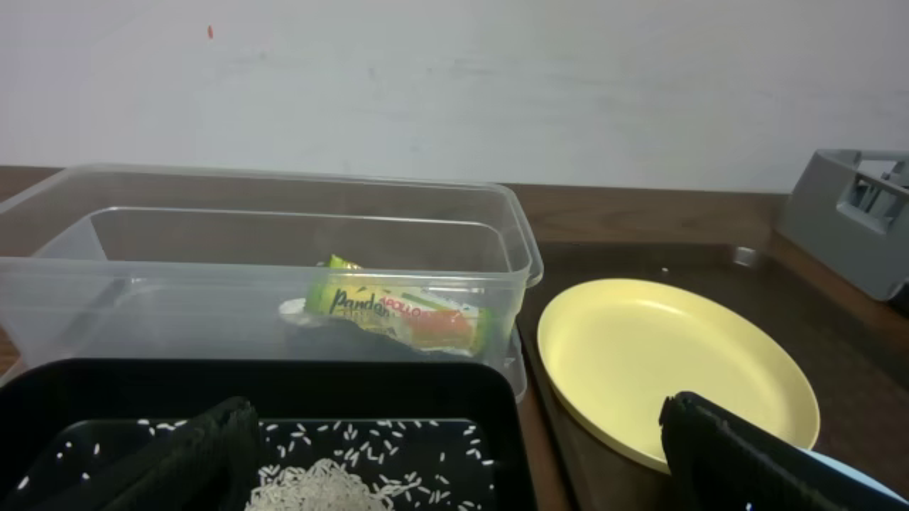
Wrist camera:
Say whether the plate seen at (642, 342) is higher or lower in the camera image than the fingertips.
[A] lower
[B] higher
[B] higher
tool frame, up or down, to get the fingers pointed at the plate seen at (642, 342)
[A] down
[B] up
[A] down
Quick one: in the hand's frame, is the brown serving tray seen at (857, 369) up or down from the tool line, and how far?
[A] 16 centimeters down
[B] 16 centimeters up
[A] 16 centimeters down
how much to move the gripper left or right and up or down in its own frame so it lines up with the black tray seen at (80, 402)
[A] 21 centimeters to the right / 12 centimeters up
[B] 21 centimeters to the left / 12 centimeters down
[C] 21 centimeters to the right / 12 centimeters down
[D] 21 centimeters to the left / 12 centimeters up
[B] 21 centimeters to the left / 12 centimeters down
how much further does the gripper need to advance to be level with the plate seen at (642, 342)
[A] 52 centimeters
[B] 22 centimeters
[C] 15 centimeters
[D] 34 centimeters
[B] 22 centimeters
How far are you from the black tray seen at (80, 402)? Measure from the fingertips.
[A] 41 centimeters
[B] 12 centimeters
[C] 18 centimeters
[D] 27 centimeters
[D] 27 centimeters
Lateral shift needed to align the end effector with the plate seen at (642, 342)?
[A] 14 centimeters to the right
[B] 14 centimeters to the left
[A] 14 centimeters to the right
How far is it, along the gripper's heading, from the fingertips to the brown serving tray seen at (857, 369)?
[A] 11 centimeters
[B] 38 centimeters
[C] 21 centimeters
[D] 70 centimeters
[C] 21 centimeters
